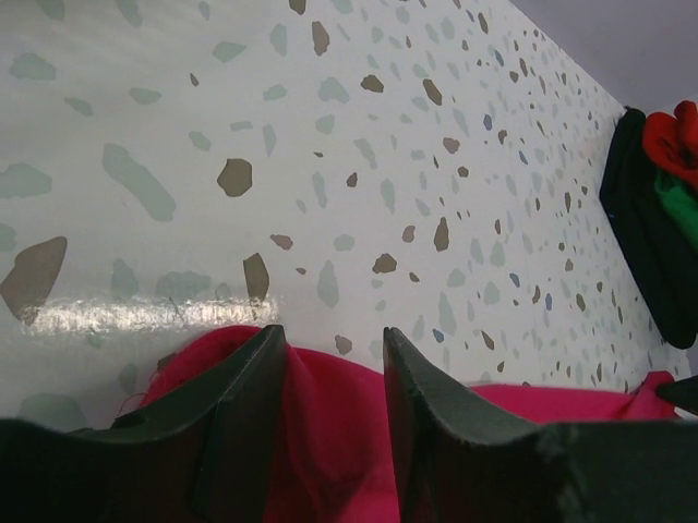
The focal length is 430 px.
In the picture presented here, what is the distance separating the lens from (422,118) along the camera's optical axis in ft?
0.905

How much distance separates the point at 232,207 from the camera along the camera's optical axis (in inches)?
6.82

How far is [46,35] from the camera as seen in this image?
0.138m

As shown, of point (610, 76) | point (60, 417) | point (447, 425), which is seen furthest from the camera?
point (610, 76)

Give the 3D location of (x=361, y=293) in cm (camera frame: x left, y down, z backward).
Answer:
(-0.3, 1.4, -21.3)

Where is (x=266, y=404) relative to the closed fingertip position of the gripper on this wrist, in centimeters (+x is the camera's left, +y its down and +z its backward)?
(1.6, 1.3, 3.5)

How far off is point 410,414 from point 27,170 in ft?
0.437

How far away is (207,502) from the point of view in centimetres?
6.7

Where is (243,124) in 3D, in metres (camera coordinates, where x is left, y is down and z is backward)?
(0.049, -0.061, -0.183)

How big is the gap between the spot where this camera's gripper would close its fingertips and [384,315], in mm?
77

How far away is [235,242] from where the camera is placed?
17.1 centimetres

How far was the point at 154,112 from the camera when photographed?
0.158 meters

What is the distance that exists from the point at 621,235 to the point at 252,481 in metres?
0.544

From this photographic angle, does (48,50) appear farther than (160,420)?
Yes

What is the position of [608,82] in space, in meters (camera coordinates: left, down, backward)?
(-0.373, -0.271, -0.623)

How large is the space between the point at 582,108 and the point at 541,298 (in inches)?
11.85

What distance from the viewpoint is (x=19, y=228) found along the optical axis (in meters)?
0.124

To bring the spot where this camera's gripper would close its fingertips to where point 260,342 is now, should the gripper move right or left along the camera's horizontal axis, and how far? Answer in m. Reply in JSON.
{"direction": "left", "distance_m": 0.019}

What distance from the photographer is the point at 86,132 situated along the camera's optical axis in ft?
0.463

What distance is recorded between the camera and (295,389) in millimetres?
150

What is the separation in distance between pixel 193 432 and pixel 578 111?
560 mm

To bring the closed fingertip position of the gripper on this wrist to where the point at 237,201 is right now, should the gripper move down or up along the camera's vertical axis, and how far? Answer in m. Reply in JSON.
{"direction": "up", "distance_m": 0.051}

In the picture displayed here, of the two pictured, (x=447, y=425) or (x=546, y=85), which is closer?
(x=447, y=425)

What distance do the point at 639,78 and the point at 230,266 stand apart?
0.718 m

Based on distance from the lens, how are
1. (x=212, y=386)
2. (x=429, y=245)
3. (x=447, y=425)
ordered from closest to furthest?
(x=447, y=425) < (x=212, y=386) < (x=429, y=245)

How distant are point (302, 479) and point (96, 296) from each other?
93 millimetres
